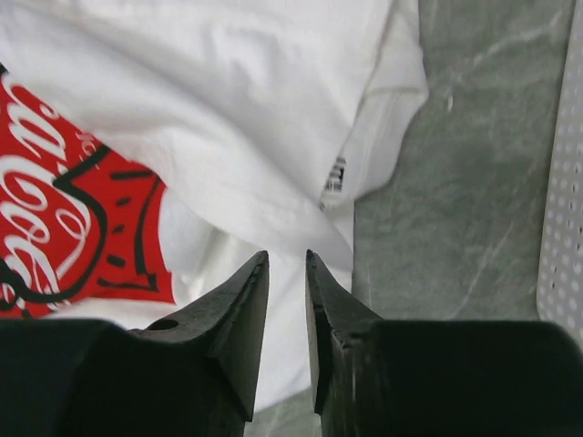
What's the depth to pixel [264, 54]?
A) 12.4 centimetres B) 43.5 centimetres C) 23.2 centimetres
C
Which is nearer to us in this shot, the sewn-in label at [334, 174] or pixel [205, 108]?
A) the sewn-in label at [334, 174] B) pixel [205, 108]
B
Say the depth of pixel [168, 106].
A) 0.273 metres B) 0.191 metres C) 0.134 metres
B
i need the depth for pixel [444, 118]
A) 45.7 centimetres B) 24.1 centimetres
B
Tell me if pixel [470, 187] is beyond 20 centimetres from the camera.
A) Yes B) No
A
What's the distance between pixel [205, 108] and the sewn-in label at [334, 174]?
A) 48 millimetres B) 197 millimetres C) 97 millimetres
C
